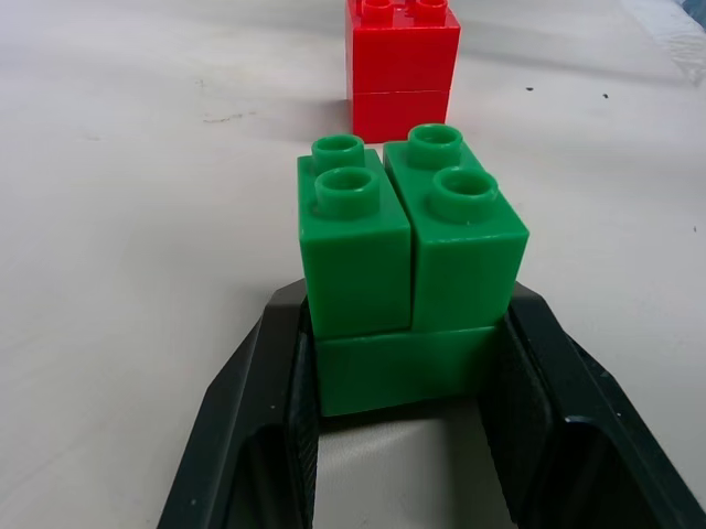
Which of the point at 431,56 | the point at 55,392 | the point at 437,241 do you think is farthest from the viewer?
the point at 431,56

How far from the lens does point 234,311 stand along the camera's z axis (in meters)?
0.095

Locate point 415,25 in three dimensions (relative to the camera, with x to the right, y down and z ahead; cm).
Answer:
(1.8, -6.8, 12.3)

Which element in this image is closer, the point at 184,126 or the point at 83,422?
the point at 83,422

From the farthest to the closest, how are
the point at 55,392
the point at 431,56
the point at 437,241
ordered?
the point at 431,56
the point at 55,392
the point at 437,241

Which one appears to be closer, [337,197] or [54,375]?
[337,197]

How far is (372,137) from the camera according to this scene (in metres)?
0.150

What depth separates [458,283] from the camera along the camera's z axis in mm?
70

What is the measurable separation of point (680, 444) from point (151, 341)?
0.104 meters

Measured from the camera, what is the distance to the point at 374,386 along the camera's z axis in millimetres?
81

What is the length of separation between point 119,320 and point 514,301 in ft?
0.280

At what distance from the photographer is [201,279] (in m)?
0.105

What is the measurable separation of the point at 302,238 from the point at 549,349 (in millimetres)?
42

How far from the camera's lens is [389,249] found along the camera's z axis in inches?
2.62

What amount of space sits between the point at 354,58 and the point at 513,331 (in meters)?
0.095

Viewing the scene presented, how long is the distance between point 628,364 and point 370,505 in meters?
0.056

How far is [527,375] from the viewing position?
6.7 cm

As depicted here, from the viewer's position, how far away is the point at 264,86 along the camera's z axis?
17.4 centimetres

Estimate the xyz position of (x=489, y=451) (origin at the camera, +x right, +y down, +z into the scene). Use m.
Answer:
(0.024, 0.033, 0.076)

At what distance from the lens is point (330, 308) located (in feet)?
0.234

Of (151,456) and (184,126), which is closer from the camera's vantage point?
(151,456)

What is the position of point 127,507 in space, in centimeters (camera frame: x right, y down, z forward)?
(-3.8, 4.1, 7.2)
